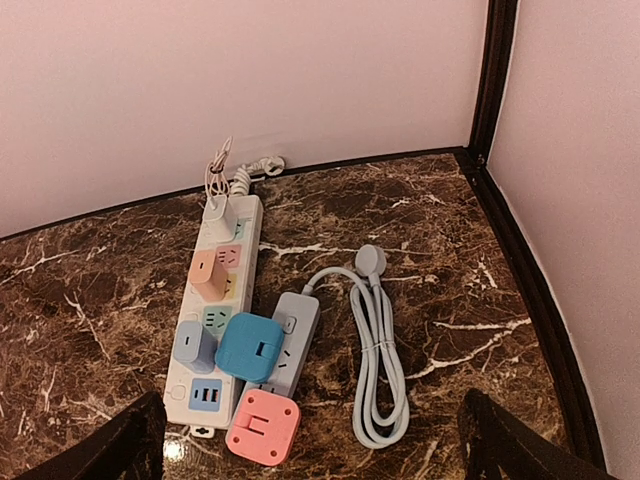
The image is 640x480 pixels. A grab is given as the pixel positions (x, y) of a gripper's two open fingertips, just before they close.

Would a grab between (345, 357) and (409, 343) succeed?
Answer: Yes

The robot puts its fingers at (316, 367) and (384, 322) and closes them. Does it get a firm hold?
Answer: No

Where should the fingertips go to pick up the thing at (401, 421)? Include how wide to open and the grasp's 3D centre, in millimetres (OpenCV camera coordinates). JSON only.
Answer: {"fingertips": [[349, 354], [404, 331]], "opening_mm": 62, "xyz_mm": [69, 106, 339]}

